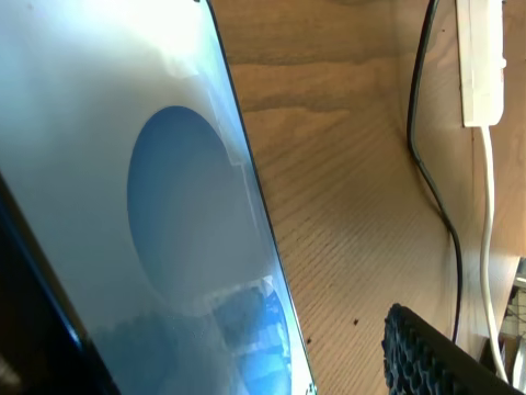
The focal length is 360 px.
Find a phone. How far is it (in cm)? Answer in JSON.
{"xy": [93, 127], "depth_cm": 6.9}
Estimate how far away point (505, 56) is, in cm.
50.2
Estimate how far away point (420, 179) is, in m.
0.251
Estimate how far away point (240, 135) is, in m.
0.106
